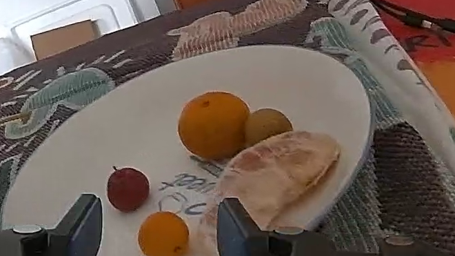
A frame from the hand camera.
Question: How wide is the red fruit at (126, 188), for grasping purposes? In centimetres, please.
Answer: 2.5 centimetres

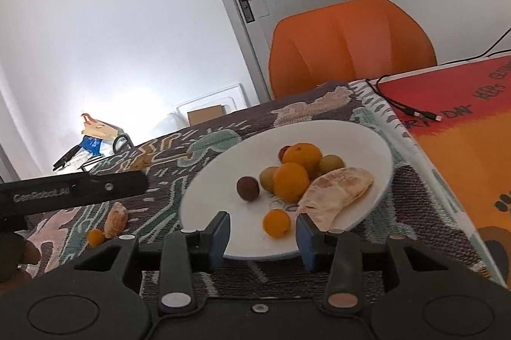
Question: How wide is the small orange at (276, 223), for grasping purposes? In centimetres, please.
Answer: 2.3 centimetres

